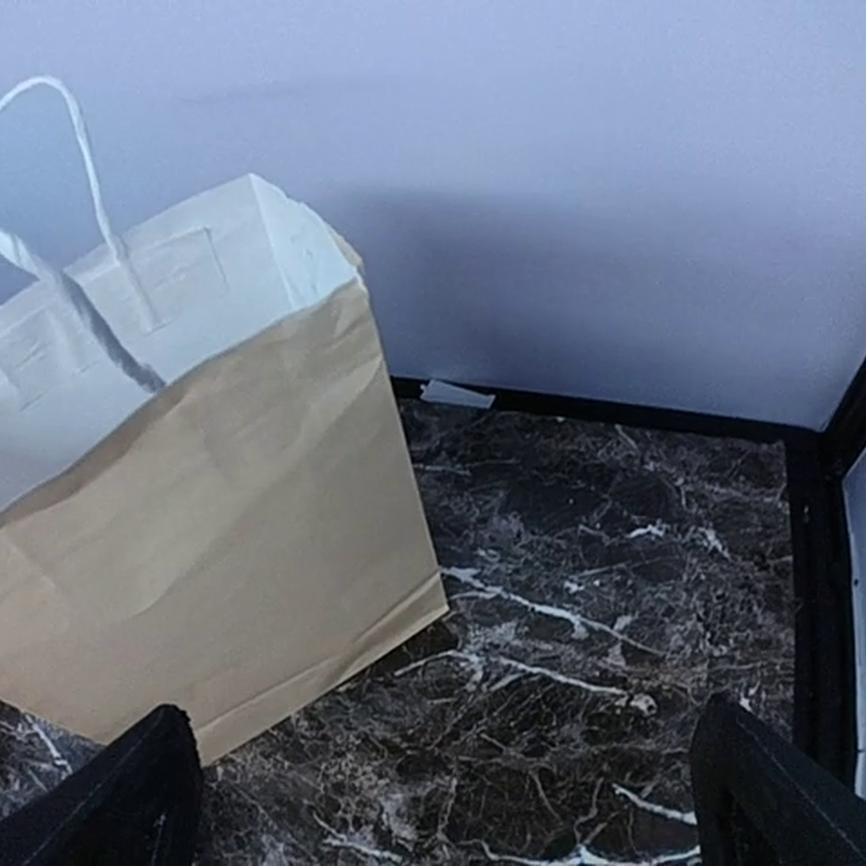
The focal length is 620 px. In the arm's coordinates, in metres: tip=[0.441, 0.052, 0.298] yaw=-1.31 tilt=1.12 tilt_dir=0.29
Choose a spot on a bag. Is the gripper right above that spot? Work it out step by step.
Bag: at (110, 551)
Going straight down, the gripper lands at: (483, 822)
Offset right in the picture ≈ -0.120 m
Offset up in the picture ≈ 0.069 m
Picture right, in the arm's axes = (cos(yaw), sin(yaw)) = (cos(-1.31), sin(-1.31)) = (0.258, -0.966)
Picture up, in the arm's axes = (-sin(yaw), cos(yaw)) = (0.966, 0.258)
Move = offset right · picture right + offset up · picture up = -0.120 · (0.258, -0.966) + 0.069 · (0.966, 0.258) = (0.036, 0.134) m
Target = tip + move = (0.441, 0.052) + (0.036, 0.134) = (0.477, 0.186) m
Length of the move = √(0.036² + 0.134²) = 0.139 m
Lined up (within 0.02 m)? 0.139 ≥ 0.02, so no
